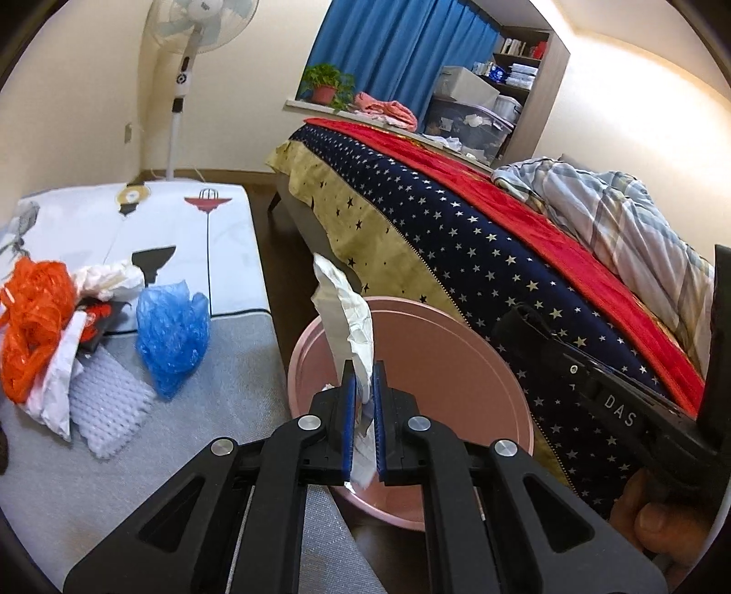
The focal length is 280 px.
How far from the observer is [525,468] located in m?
0.06

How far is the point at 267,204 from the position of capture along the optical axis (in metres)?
1.25

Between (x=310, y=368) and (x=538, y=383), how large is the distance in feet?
0.80

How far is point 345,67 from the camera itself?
5.219ft

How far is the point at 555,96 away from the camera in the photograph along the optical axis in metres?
1.71

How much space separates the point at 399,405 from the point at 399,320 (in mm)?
247

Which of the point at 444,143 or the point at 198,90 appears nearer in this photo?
the point at 198,90

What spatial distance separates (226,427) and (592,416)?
324 mm

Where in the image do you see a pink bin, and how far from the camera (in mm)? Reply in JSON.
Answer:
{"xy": [457, 347], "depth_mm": 335}

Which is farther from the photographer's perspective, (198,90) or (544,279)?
(198,90)

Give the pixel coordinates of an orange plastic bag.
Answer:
[34,315]

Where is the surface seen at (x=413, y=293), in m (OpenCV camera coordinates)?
(0.071, -0.008, 0.417)

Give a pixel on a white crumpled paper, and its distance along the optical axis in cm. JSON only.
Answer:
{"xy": [349, 315], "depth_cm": 13.4}

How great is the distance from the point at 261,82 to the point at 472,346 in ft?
4.86

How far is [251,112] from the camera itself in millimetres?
1115

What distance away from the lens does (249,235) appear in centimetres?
32.5

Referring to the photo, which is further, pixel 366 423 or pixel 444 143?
pixel 444 143

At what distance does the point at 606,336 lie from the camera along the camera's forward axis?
200 mm

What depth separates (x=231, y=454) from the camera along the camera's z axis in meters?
0.06

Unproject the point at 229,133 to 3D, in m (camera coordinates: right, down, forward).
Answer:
(-0.695, -0.842, 1.130)

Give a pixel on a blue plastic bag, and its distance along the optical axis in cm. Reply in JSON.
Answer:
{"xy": [171, 333], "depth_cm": 15.0}

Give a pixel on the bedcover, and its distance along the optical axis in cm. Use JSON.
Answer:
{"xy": [457, 255], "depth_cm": 34.7}
